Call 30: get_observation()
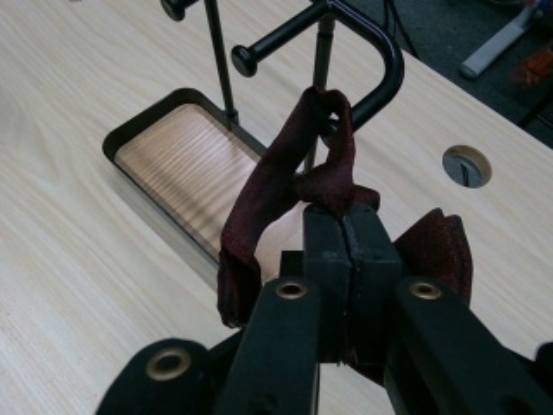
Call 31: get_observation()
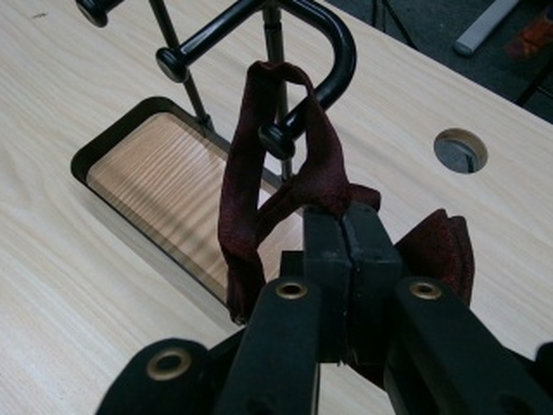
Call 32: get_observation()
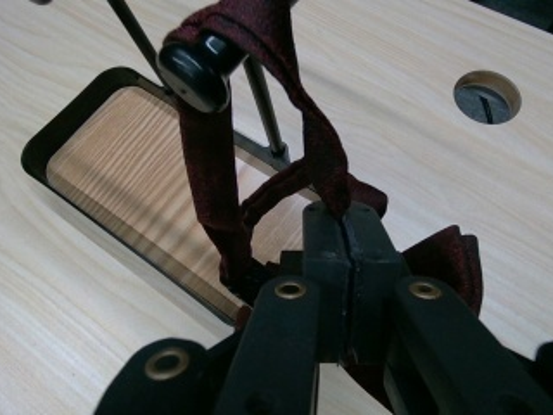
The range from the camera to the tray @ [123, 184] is two hundred sixty-nine millimetres.
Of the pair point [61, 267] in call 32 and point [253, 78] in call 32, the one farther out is point [61, 267] in call 32.
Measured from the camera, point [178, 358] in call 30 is sixty-one millimetres away.
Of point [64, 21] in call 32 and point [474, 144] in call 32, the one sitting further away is point [64, 21] in call 32.
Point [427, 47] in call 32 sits two hundred ninety-three millimetres from the camera.
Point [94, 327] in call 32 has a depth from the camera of two hundred forty-three millimetres.
